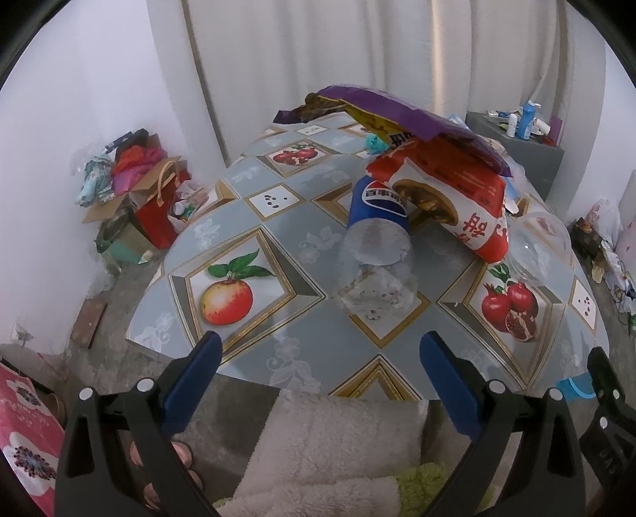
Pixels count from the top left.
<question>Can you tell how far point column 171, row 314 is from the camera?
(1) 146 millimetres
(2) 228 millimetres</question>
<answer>2</answer>
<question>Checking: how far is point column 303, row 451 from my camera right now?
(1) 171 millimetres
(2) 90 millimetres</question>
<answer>1</answer>
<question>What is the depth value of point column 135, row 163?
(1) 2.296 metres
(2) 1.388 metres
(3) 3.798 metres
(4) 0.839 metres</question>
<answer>4</answer>
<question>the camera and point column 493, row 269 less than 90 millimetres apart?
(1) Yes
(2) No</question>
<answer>2</answer>
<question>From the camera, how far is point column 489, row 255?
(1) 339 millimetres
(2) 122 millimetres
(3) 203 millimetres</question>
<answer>3</answer>
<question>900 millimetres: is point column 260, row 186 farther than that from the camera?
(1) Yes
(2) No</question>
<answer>2</answer>
